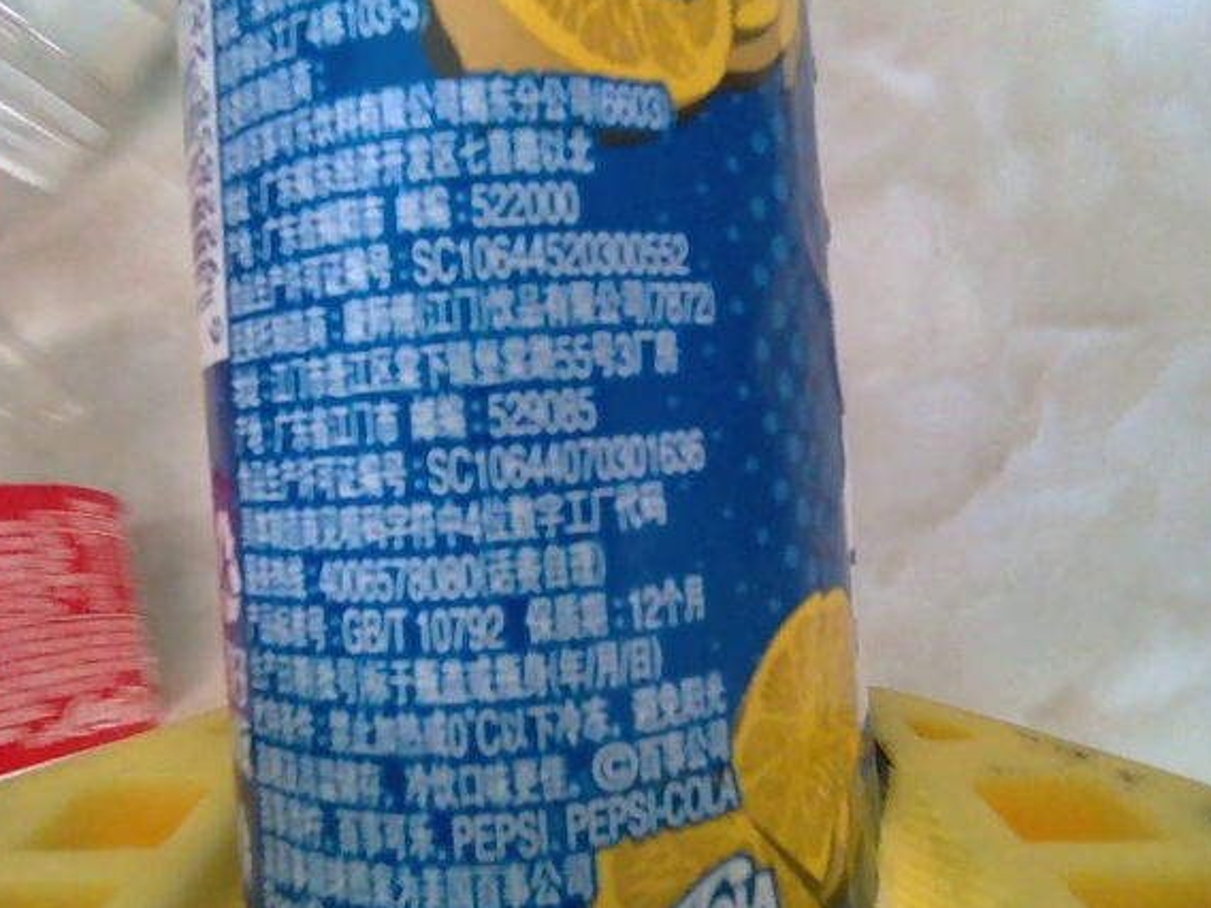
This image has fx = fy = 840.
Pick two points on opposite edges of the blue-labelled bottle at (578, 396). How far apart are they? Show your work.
Actual size ≈ 5.0 cm
Endpoints: (212, 424), (837, 377)
Apparent size = sqrt((837 - 212)^2 + (424 - 377)^2) = 627 px
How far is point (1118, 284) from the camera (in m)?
0.15
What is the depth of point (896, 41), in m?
0.17
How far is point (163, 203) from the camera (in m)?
0.19
